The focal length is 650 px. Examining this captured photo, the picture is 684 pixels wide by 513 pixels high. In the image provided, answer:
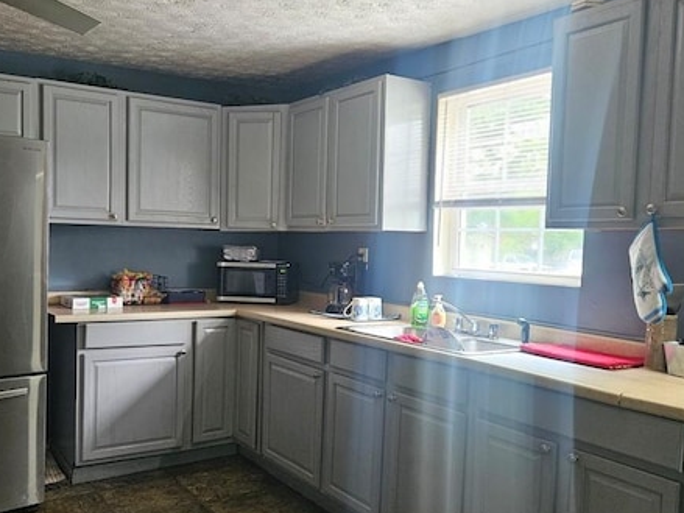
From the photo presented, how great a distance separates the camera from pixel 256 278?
13.6ft

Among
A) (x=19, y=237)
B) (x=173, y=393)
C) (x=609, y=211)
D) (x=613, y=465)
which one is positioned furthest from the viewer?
(x=173, y=393)

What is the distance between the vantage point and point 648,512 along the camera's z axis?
179 cm

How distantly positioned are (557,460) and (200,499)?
75.3 inches

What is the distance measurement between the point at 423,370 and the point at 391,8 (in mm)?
1560

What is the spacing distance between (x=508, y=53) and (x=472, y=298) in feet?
3.74

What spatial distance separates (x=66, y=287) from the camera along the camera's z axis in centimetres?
385

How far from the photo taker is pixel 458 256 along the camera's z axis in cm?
336

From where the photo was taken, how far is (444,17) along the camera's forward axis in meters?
2.99

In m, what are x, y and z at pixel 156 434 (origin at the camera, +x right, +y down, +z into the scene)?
(-1.03, 0.99, 3.53)

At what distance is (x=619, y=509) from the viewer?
187 centimetres

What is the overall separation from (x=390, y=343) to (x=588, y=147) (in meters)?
1.05

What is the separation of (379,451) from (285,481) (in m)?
0.93

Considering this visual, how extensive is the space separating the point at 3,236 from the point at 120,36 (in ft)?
3.99

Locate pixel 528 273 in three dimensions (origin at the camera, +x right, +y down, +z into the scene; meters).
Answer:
(0.83, 0.08, 2.97)

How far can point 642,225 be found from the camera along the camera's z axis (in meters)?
2.21

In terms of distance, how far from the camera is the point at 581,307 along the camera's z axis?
2.70 metres

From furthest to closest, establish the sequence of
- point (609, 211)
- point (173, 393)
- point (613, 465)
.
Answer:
point (173, 393) → point (609, 211) → point (613, 465)

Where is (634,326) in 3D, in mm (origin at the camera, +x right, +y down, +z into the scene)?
(1094, 265, 2506)

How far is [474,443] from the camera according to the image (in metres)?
2.32

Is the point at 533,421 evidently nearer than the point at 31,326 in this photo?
Yes

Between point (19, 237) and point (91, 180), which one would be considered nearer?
point (19, 237)

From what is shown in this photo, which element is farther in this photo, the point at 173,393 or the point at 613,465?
the point at 173,393
